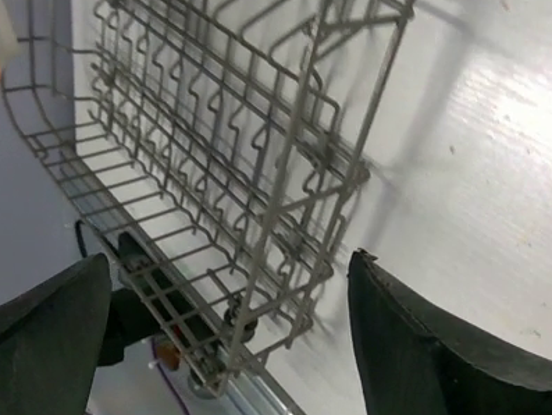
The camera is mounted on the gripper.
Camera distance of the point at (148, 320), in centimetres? 56.9 cm
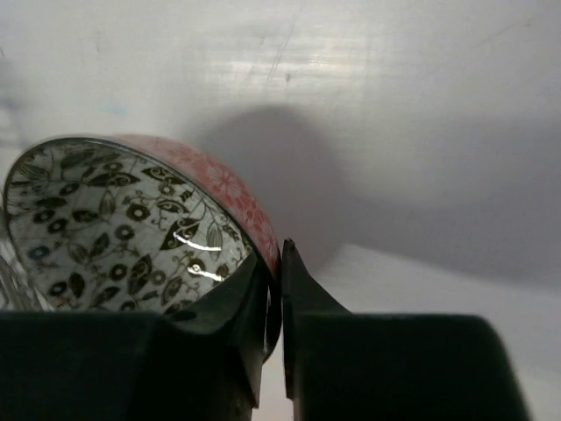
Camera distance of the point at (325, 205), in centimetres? 15.2 cm
